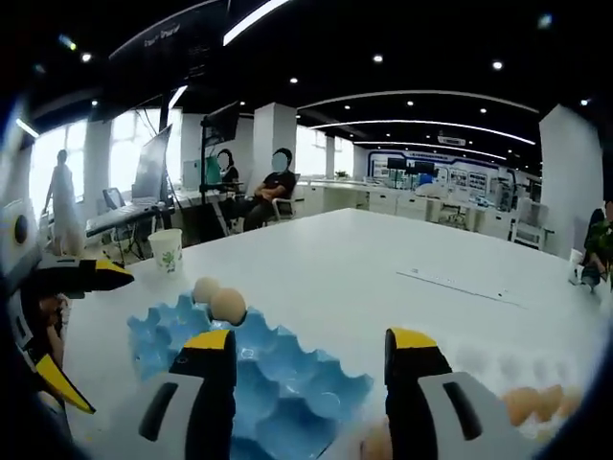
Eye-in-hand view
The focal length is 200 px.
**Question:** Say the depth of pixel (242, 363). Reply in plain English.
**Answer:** Roughly 0.5 feet.

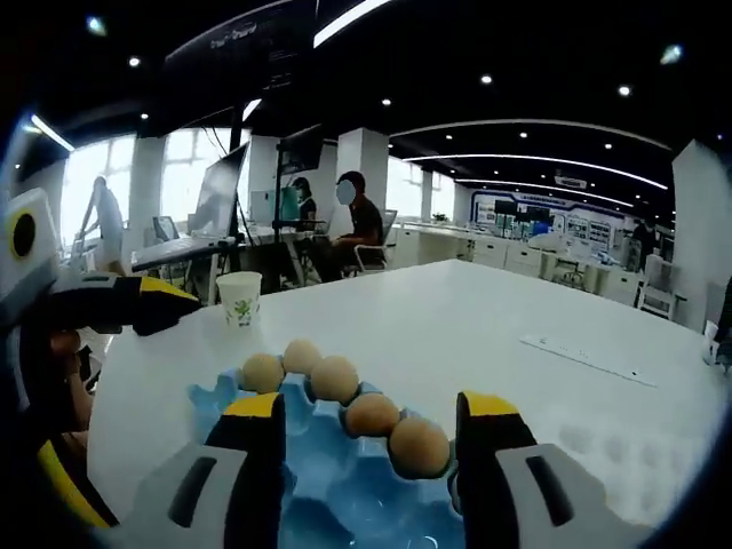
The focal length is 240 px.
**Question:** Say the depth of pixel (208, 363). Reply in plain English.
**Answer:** Roughly 0.8 feet.

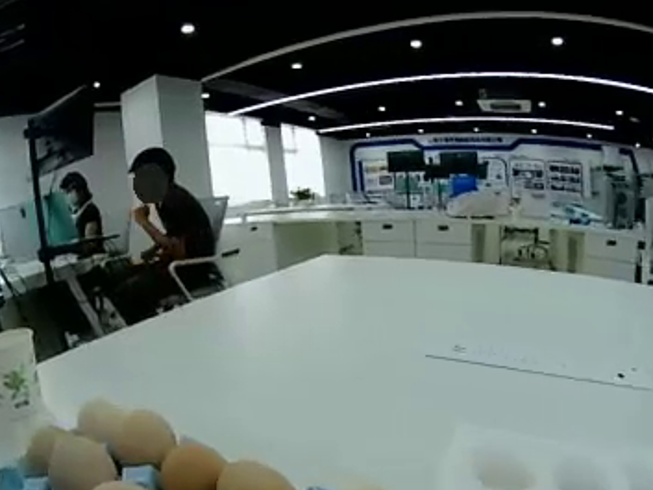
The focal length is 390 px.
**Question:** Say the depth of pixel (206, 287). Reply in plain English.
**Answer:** Roughly 6.6 feet.

